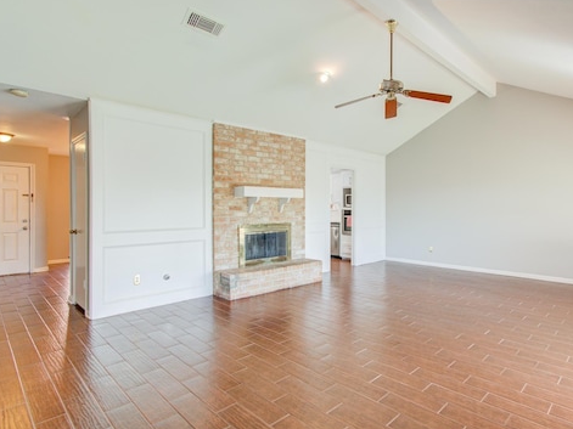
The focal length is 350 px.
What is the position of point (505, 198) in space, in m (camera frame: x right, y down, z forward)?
(4.24, -0.31, 6.24)

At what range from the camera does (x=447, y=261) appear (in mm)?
7125

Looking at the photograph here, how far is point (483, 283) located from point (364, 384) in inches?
165

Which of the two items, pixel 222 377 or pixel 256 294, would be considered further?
pixel 256 294

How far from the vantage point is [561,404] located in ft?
7.15

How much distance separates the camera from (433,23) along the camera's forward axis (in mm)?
3878

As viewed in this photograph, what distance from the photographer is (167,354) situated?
329 cm

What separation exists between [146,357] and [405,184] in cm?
644

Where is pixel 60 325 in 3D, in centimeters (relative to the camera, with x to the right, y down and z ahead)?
(-252, 125, 426)

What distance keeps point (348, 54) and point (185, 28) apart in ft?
6.47

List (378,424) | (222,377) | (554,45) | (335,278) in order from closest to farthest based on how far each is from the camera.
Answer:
(378,424), (222,377), (554,45), (335,278)

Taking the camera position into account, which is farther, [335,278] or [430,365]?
[335,278]

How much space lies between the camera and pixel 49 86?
3988 millimetres

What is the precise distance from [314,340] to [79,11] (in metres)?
3.63

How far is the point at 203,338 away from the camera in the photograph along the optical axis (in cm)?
364

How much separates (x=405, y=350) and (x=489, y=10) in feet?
10.8

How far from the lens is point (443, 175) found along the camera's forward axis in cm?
716

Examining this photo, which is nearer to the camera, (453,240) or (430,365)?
(430,365)

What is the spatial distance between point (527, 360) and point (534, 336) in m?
0.71

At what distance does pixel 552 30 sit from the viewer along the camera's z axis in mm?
2965

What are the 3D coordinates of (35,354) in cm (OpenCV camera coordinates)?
(-223, 126, 343)

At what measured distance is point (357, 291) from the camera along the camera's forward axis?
5410 mm

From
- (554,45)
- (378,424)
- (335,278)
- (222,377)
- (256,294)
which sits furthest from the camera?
(335,278)
